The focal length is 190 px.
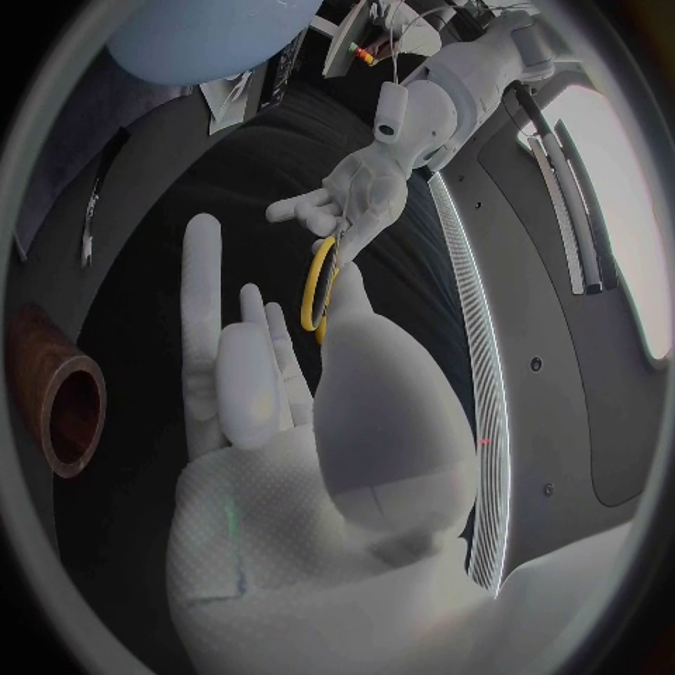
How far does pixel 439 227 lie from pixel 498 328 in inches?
46.76

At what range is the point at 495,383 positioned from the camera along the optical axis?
103.4 centimetres

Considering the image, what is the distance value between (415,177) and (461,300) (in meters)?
1.530

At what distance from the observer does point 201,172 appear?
0.581 metres

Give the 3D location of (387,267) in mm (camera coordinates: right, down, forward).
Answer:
(306, -312, 1011)

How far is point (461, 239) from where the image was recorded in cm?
157.6

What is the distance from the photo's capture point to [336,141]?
47.35 inches

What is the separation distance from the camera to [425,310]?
43.38 inches

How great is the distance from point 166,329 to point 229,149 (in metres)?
0.800

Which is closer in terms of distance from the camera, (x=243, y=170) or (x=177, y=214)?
(x=177, y=214)

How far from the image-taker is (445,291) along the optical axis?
1.345m

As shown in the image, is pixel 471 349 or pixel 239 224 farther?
pixel 471 349

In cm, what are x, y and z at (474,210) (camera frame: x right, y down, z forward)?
(146.4, -105.3, 146.3)

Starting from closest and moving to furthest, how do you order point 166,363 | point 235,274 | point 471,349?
point 166,363, point 235,274, point 471,349

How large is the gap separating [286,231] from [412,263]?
0.871 metres

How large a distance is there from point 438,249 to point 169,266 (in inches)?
75.79

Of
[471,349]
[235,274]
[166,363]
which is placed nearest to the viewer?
[166,363]

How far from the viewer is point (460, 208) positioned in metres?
1.651

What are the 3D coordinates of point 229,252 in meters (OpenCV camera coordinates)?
(-0.359, -0.236, 0.574)

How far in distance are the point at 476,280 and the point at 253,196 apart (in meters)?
1.740

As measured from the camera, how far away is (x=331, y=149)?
1.109 metres

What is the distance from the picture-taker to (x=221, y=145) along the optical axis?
26.39 inches

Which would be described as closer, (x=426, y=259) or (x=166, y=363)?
(x=166, y=363)
